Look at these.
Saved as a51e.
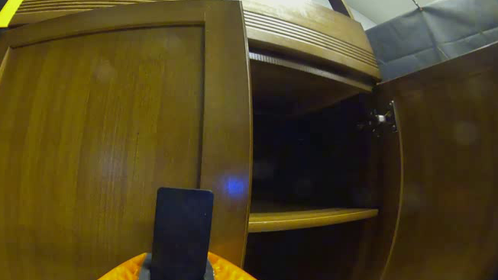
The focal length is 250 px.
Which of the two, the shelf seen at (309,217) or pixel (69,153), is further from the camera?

shelf seen at (309,217)

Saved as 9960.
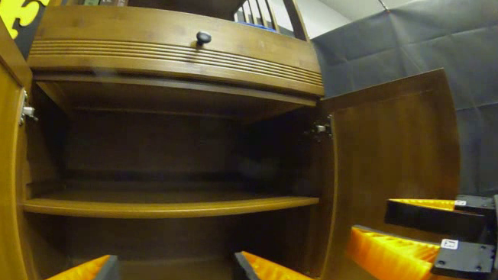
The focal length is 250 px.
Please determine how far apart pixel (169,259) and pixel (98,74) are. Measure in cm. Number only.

67.9

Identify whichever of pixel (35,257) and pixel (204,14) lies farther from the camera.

pixel (204,14)

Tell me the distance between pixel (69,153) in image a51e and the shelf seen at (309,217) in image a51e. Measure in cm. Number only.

29.5

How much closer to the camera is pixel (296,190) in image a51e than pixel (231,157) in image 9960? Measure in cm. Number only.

20.2

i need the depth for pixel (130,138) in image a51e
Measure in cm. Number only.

16.6

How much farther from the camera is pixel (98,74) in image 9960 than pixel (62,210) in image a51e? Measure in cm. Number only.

15.7

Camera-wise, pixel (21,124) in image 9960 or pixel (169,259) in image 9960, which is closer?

pixel (21,124) in image 9960

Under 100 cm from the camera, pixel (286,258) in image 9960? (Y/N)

Y.

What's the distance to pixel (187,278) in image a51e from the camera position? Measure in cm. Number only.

11.3

